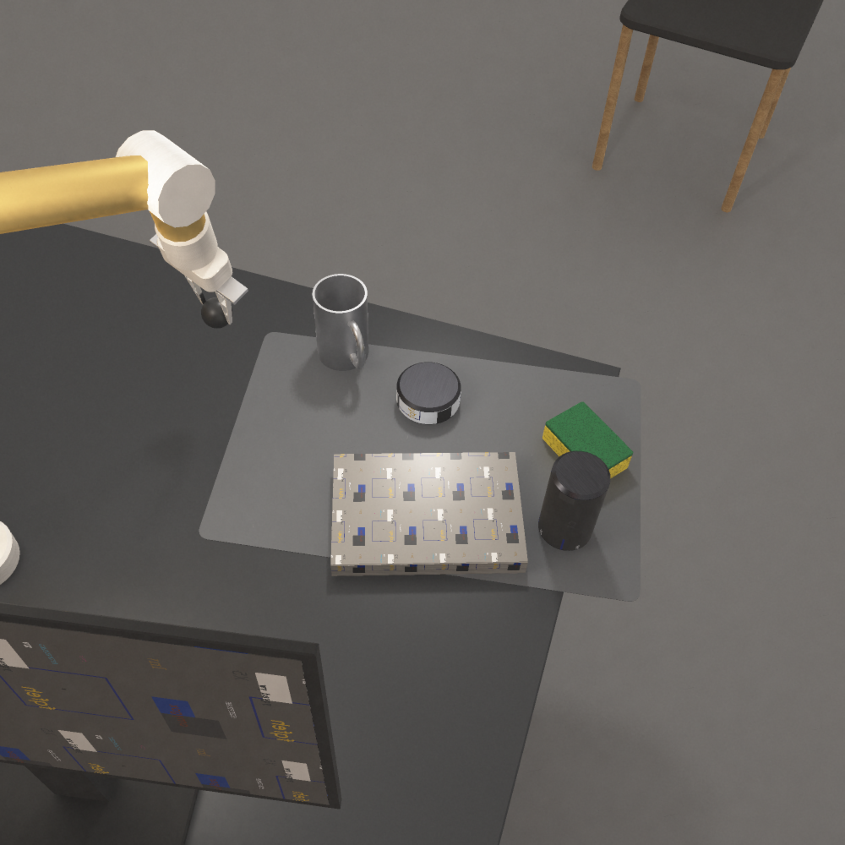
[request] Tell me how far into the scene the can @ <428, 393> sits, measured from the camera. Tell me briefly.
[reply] Approximately 47 inches.
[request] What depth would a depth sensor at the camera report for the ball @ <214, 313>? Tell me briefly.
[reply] That's 43 inches.
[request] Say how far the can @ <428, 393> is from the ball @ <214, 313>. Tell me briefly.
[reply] 11 inches
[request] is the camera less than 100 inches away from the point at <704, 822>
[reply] yes
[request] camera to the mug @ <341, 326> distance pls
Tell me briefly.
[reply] It's roughly 47 inches from the lens.
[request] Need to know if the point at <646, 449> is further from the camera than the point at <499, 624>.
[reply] yes
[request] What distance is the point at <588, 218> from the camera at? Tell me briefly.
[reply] Depth: 98 inches.
